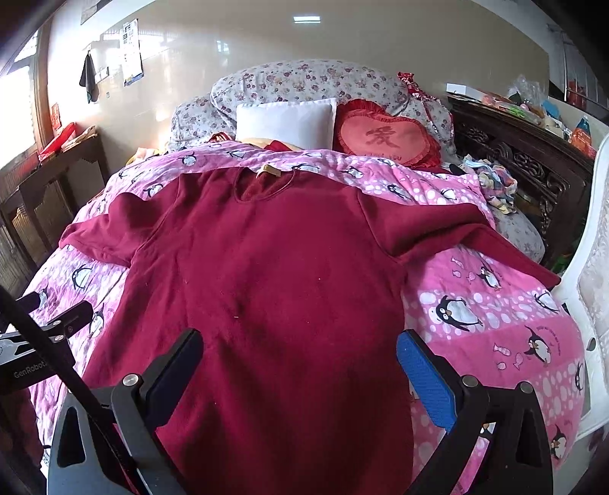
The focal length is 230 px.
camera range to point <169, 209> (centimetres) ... 33.8
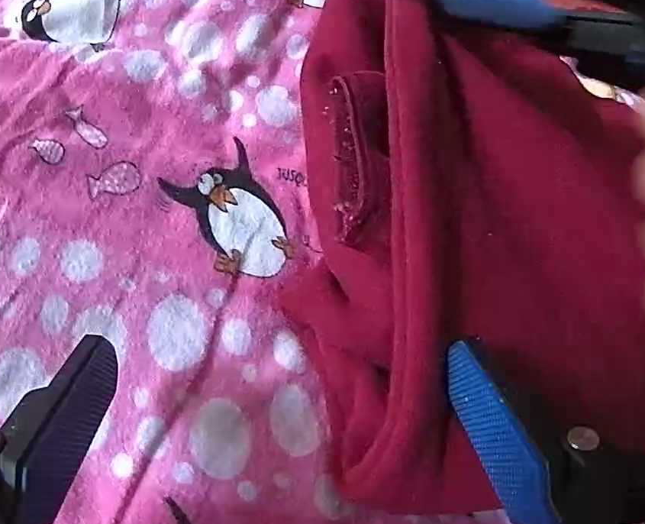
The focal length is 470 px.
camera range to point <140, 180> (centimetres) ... 15.7
